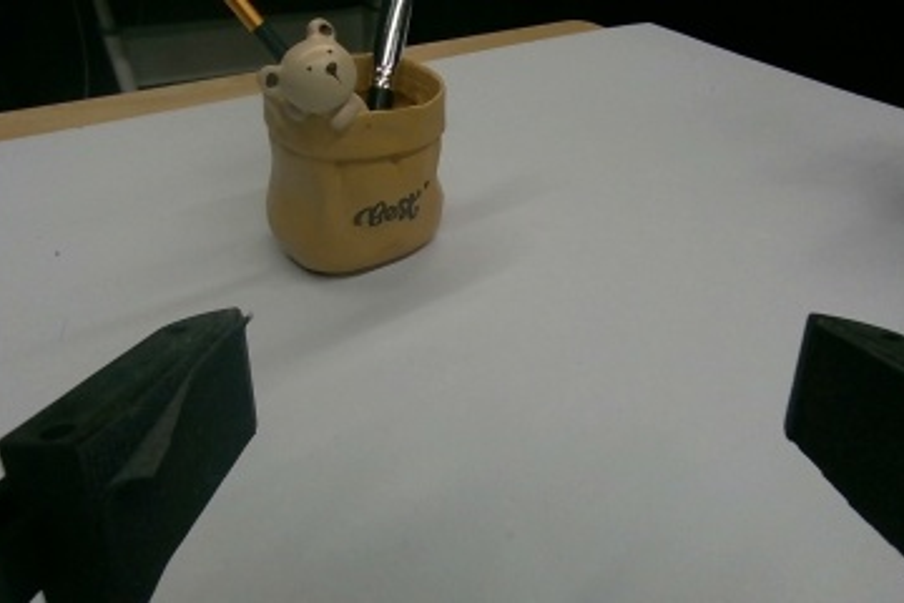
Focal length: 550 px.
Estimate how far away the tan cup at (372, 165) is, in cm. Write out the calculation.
Physical size ≈ 7.1 cm
Endpoints: (271, 168), (434, 164)
Apparent size = √((434 − 271)² + (168 − 164)²) = 163 px
Depth = focal length × physical size ÷ apparent size = 550 × 7.1 ÷ 163 = 24.0 cm
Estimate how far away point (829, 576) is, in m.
0.17
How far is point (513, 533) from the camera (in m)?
0.17
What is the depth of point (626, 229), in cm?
30.3
